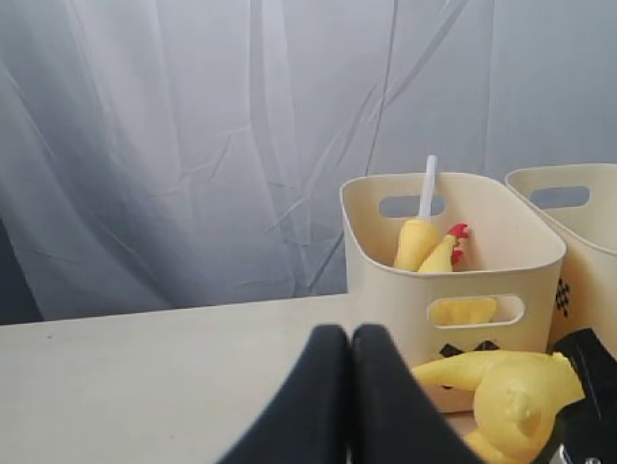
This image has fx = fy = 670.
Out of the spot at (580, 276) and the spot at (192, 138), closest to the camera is the spot at (580, 276).
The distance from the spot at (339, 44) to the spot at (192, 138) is 22 cm.
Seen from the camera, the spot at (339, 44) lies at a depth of 81 cm.
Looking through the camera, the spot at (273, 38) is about 80 cm away.
